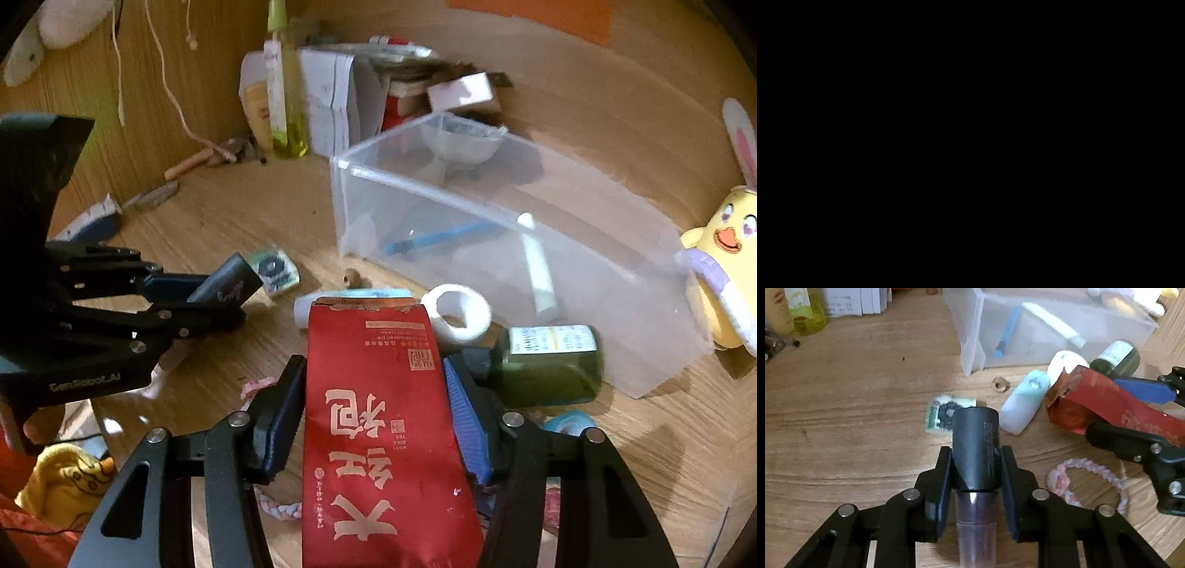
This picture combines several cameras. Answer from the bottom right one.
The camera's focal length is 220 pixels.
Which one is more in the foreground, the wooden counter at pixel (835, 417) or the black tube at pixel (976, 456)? The black tube.
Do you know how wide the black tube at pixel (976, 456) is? 2.4 cm.
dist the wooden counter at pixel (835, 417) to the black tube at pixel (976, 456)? 12.3 cm.
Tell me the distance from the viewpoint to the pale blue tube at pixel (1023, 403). 16.7 cm.
